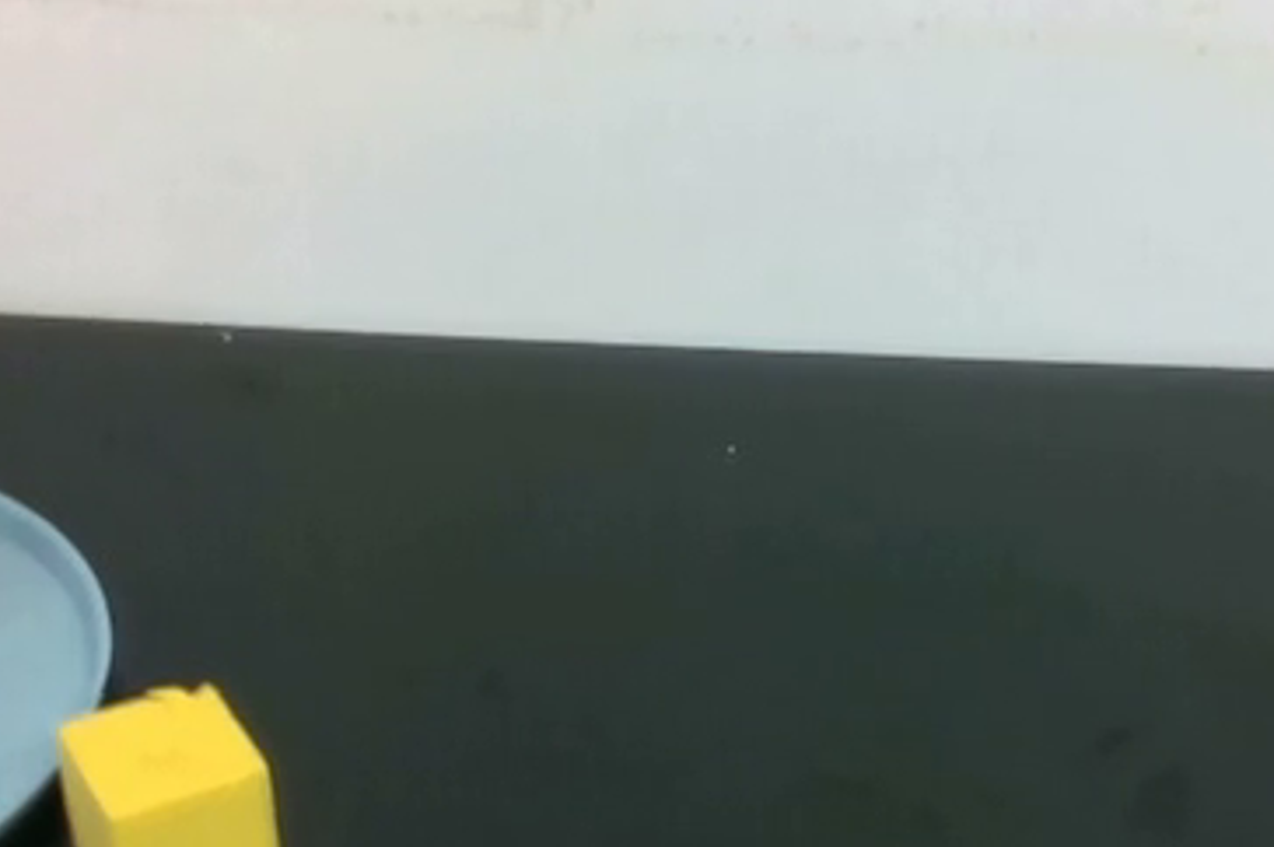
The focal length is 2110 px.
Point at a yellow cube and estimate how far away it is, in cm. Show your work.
Pixel: (169, 789)
Edge pixels: (74, 841), (269, 771)
Size in pixels = √((269 - 74)² + (841 - 771)²) = 207 px
True size ≈ 3.9 cm
Depth = focal length × true size / size in pixels = 2110 × 3.9 / 207 = 39.8 cm
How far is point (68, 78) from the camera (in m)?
0.50
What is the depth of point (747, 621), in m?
0.46
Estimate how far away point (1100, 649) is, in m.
0.46
